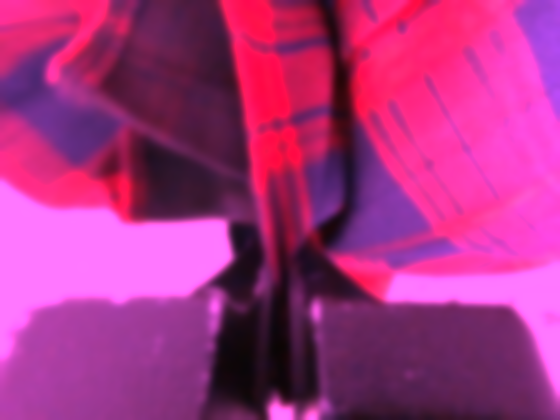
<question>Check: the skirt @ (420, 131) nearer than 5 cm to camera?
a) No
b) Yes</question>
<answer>a</answer>
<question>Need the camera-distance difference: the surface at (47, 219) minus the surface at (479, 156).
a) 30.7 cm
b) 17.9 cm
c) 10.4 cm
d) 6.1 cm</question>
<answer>c</answer>
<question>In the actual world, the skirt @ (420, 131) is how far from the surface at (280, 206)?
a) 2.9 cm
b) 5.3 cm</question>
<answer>b</answer>
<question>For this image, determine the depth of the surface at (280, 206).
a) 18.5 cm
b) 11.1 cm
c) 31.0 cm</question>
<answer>b</answer>
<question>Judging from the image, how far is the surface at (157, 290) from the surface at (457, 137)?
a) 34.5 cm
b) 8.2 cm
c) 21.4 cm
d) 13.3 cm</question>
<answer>c</answer>
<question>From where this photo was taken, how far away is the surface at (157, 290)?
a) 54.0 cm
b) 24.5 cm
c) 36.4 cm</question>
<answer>b</answer>
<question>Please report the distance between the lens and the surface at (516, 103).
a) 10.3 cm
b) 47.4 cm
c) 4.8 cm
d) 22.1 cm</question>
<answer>a</answer>
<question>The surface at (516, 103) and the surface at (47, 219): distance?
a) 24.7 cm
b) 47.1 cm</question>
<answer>a</answer>
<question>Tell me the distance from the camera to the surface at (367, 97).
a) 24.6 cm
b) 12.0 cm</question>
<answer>b</answer>
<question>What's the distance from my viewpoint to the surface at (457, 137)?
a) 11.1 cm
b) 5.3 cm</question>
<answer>a</answer>
